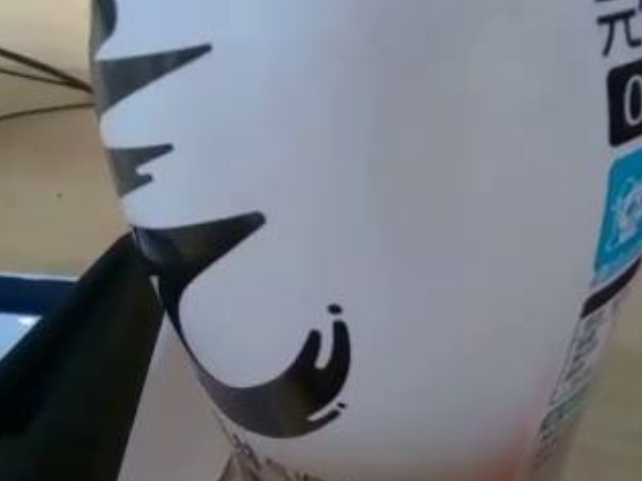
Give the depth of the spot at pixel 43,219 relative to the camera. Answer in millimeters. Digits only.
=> 364
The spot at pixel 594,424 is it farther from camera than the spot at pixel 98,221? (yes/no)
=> No.
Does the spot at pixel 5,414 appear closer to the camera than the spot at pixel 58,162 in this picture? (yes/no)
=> Yes.
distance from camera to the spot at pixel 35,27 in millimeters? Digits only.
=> 552
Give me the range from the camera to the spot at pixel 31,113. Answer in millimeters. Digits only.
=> 483
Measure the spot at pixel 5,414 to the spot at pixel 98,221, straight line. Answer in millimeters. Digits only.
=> 289
